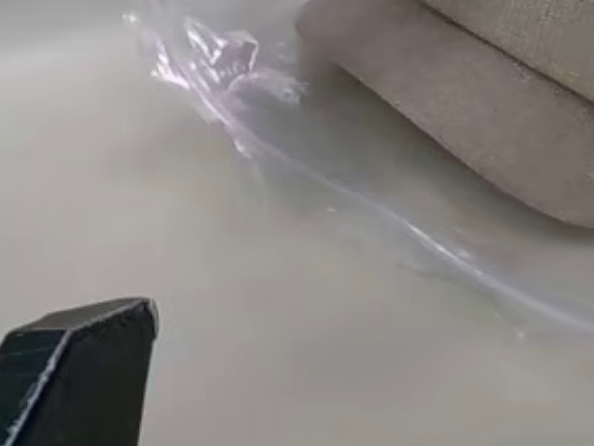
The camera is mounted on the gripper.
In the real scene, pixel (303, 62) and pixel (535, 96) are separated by 6.6 centimeters, point to point.
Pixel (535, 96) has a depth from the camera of 20.8 centimeters.
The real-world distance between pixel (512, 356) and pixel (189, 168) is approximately 9.1 centimeters.
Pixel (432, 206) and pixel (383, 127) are 2.9 centimeters apart.
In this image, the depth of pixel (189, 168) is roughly 20.9 centimeters.
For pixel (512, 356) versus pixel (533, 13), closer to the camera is pixel (512, 356).
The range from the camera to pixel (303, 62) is 23.6 centimeters.
